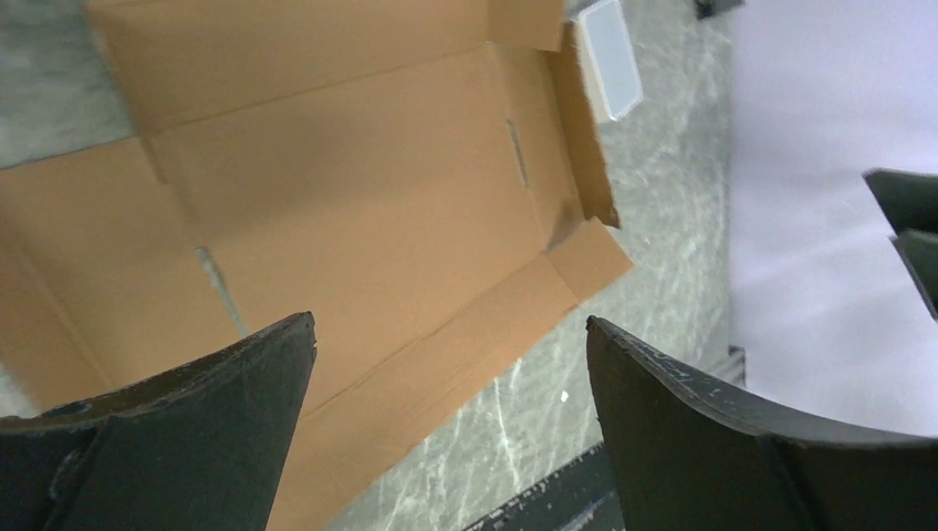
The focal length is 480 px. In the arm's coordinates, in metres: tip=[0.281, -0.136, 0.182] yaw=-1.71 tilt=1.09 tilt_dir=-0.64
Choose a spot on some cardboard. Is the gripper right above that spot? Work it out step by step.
Cardboard: pixel (363, 155)
Spot straight below the gripper: (259, 297)
Error right in the image ≈ 0.063 m
Error up in the image ≈ 0.092 m
Image right, in the arm's axes = (cos(yaw), sin(yaw)) = (cos(-1.71), sin(-1.71)) = (-0.139, -0.990)
Image up, in the arm's axes = (-sin(yaw), cos(yaw)) = (0.990, -0.139)
Move = error right × image right + error up × image up = 0.063 × (-0.139, -0.990) + 0.092 × (0.990, -0.139) = (0.082, -0.075) m
Target = tip + move = (0.281, -0.136) + (0.082, -0.075) = (0.363, -0.211) m
Length of the move = √(0.082² + (-0.075)²) = 0.111 m
Lined up (within 0.02 m)? 0.111 ≥ 0.02, so no
